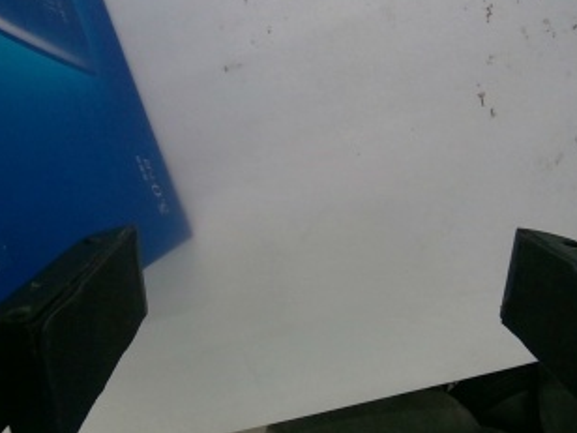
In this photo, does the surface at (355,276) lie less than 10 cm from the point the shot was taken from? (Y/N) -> N
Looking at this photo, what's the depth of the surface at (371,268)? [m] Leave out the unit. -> 0.248
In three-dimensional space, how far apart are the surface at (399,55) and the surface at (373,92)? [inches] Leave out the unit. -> 1.0
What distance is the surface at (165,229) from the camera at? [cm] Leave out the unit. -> 21.4
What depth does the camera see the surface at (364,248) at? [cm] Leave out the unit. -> 24.6
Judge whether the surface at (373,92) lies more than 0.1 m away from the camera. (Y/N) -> Y
